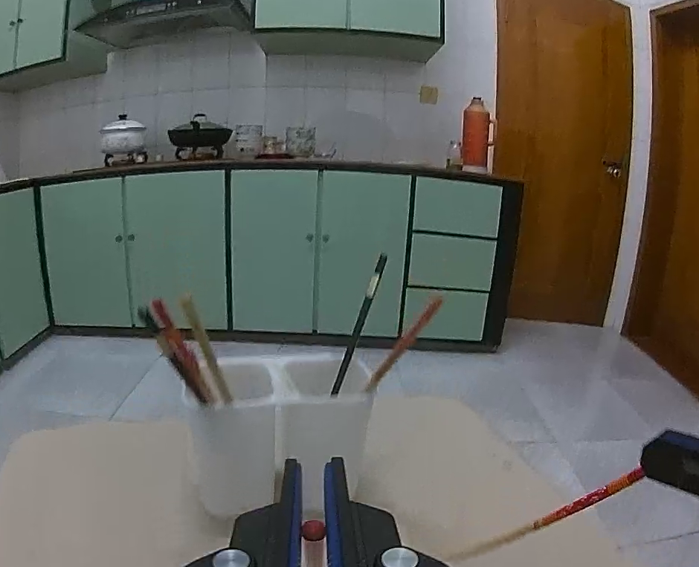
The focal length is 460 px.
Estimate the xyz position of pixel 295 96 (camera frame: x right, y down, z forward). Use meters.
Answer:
(-0.252, -0.949, 2.158)

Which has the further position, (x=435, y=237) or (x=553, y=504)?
(x=435, y=237)

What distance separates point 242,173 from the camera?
1.740 metres

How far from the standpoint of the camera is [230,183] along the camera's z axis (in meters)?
1.751

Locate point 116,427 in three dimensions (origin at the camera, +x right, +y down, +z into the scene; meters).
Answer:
(-0.263, 0.157, 0.448)

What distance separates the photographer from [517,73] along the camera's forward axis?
2.124 metres

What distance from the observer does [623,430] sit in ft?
4.604

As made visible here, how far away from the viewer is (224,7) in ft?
5.353

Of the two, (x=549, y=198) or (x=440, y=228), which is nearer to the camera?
(x=440, y=228)

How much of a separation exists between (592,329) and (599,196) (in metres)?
0.781

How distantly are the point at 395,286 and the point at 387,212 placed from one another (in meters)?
0.306

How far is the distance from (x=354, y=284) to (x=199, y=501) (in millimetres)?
1540

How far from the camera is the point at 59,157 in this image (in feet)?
7.114

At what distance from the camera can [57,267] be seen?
181.6cm

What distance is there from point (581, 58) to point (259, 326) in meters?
2.241

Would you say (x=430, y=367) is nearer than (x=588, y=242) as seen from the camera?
Yes

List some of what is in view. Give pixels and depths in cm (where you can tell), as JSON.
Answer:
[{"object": "white holder", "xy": [282, 436], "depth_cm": 33.2}, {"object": "dark chopstick", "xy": [360, 324]}, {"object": "beige table", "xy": [74, 518], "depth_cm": 30.7}]

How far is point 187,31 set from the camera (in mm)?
1988
